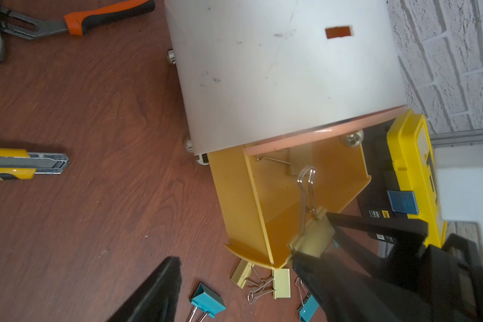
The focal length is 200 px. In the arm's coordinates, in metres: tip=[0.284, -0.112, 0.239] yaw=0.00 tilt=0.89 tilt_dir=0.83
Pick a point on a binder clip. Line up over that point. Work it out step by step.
Binder clip: at (207, 301)
Where the gripper would land: (142, 206)
Error right in the picture ≈ 0.093 m
Error up in the picture ≈ -0.135 m
Picture right, in the arm's axes = (cos(yaw), sin(yaw)) = (cos(0.00), sin(0.00)) = (1.000, 0.000)
Picture up, in the arm's axes = (-sin(yaw), cos(yaw)) = (0.000, 1.000)
Move = error right × picture right + error up × picture up = 0.093 × (1.000, 0.000) + (-0.135) × (0.000, 1.000) = (0.093, -0.135) m
Goal = tip + move = (0.284, -0.112) + (0.093, -0.135) = (0.377, -0.247) m
Length of the move = √(0.093² + (-0.135)²) = 0.164 m
Lined up to begin with (within 0.02 m)? 0.164 ≥ 0.02, so no
